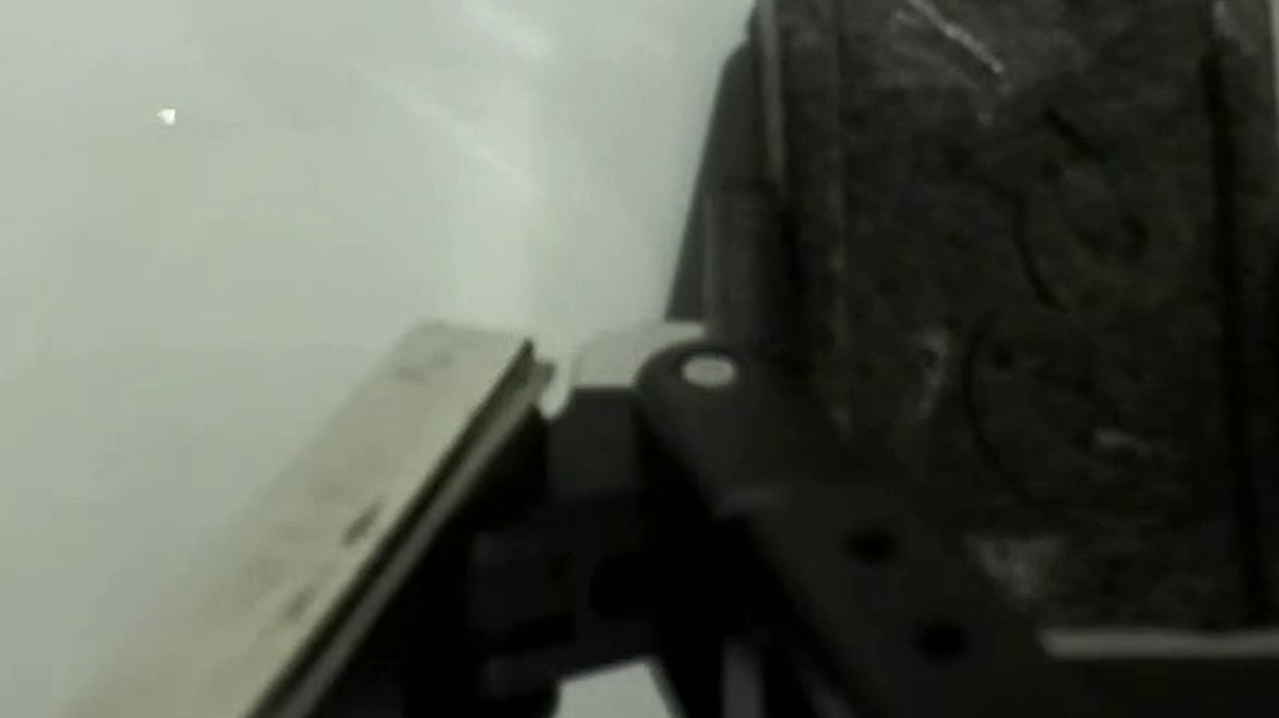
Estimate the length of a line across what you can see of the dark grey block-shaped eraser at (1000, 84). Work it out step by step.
Actual size ≈ 5.2 cm
Edge pixels: (766, 103), (1271, 64)
Size in pixels = √((1271 - 766)² + (103 - 64)²) = 507 px
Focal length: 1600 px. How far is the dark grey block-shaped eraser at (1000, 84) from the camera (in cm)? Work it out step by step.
Depth = focal length × actual size / size in pixels = 1600 × 5.2 / 507 = 16.4 cm
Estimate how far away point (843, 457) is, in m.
0.11
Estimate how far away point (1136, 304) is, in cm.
16.0
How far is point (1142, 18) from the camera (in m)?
0.16
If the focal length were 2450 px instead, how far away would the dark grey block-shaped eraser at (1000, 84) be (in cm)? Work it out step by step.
Depth = focal length × actual size / size in pixels = 2450 × 5.2 / 507 = 25.1 cm
